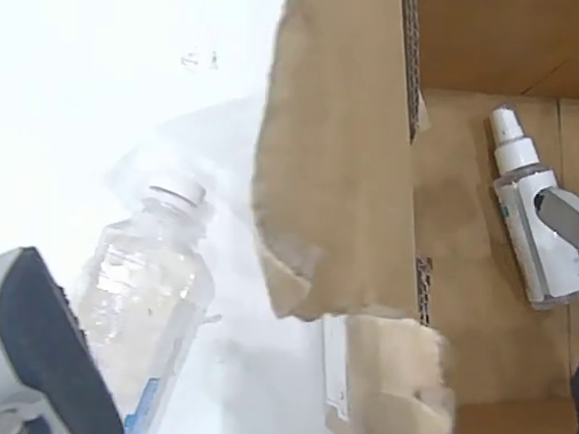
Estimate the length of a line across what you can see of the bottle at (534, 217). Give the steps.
Physical span ~ 14.0 cm
Edges: (499, 108), (562, 302)
Span in the image = sqrt((562 - 499)**2 + (302 - 108)**2) = 204 px
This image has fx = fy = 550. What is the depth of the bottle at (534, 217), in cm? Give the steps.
Depth = focal length * physical span / span in the image = 550 * 14.0 / 204 = 37.7 cm
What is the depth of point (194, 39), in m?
0.352
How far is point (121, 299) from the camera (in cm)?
29.2
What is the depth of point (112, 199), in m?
0.332
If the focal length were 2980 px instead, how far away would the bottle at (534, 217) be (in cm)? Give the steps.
Depth = focal length * physical span / span in the image = 2980 * 14.0 / 204 = 204.5 cm
